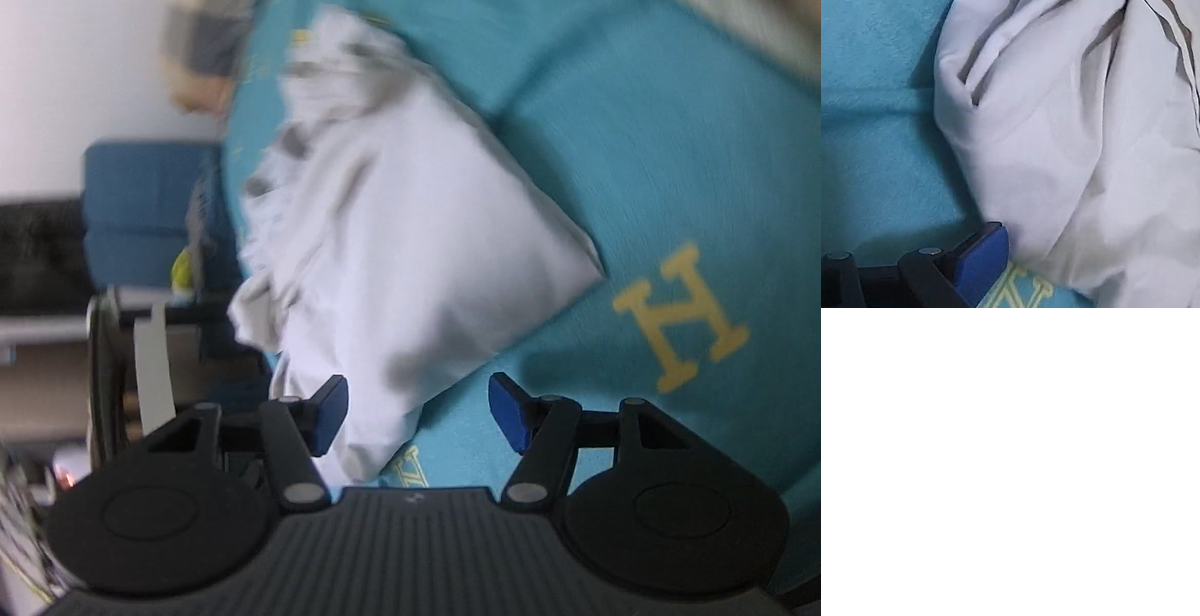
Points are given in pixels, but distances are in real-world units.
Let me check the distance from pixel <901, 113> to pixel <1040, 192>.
about 6.2 centimeters
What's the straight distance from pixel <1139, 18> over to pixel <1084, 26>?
about 3.1 centimeters
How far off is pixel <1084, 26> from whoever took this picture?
about 16.8 centimeters
